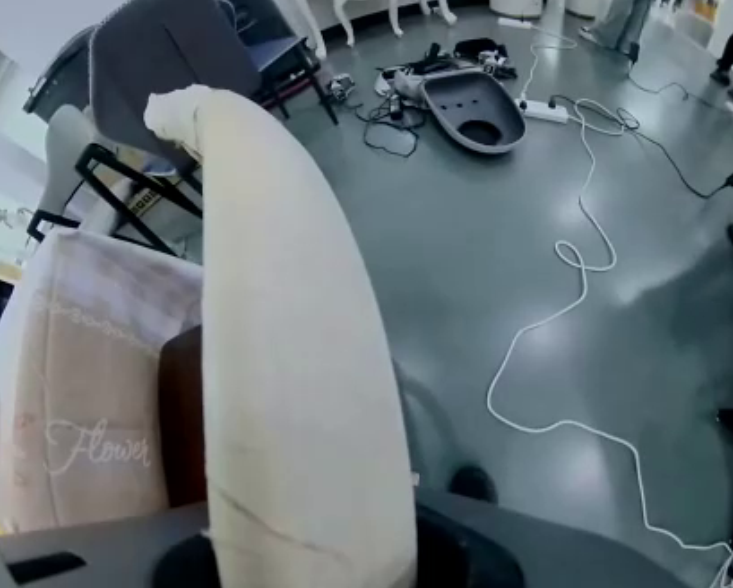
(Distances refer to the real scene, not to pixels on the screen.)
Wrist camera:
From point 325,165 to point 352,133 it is 8.4 in.
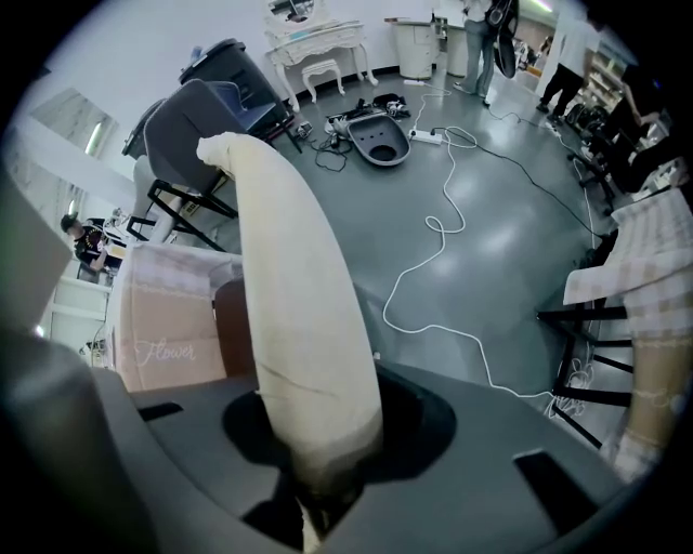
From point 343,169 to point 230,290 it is 37.5 in.
